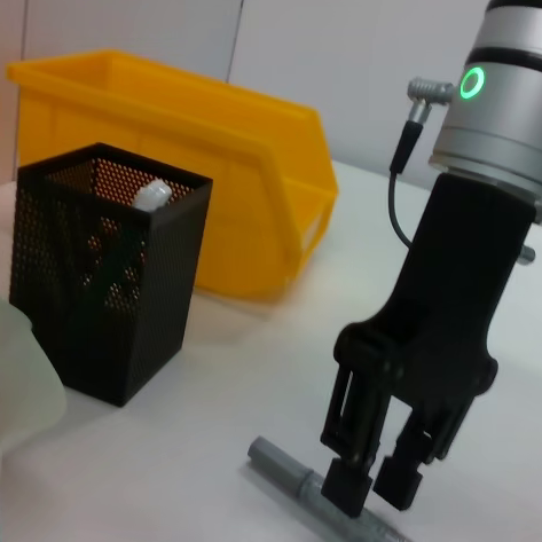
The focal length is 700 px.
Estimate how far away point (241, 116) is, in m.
0.561
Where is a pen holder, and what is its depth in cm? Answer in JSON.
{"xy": [108, 290], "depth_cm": 33.7}
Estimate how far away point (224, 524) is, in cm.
30.6
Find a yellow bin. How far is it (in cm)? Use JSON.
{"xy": [214, 140], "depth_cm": 43.8}
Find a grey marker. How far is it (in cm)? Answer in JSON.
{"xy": [291, 478], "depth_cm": 32.6}
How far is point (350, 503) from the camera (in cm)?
29.6
